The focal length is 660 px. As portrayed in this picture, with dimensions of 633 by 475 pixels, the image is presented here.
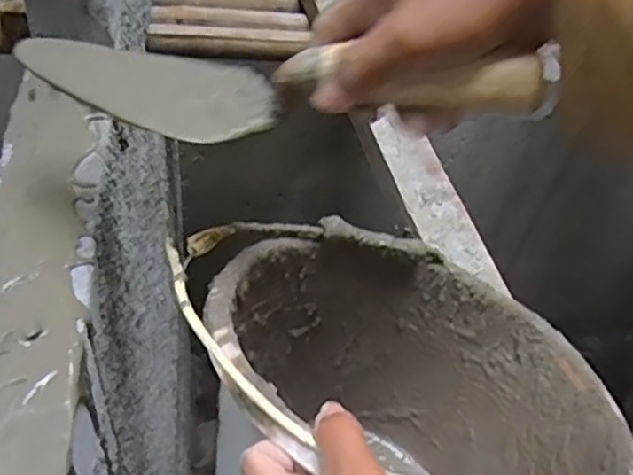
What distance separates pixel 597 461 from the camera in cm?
44.3

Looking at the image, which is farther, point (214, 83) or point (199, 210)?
point (199, 210)

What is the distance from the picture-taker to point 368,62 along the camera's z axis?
31.9 cm

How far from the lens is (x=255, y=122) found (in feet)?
1.219

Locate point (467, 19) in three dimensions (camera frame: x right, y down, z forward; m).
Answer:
(0.068, -0.098, 0.298)

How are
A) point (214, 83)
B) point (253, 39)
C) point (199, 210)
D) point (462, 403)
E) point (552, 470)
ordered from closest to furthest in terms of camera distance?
1. point (214, 83)
2. point (552, 470)
3. point (462, 403)
4. point (253, 39)
5. point (199, 210)

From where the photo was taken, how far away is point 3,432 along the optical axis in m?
0.349

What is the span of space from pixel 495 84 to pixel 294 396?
34.7cm

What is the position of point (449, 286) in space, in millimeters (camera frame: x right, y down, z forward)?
(107, 40, 537)

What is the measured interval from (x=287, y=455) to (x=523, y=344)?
10.08 inches

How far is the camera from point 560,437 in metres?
0.484

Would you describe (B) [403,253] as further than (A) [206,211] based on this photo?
No

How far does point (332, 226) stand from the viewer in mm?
504

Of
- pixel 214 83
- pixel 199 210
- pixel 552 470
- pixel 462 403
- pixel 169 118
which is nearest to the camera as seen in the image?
pixel 169 118

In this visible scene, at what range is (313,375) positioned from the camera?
0.574m

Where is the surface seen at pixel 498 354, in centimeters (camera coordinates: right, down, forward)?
(14.7, 9.4, 53.6)

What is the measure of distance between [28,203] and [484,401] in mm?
382

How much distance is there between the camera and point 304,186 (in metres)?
2.012

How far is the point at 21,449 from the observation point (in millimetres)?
344

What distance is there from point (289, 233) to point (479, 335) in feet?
0.586

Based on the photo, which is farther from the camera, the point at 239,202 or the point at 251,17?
the point at 239,202

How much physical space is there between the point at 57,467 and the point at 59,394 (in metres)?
0.043

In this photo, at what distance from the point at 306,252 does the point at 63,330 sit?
0.612 feet
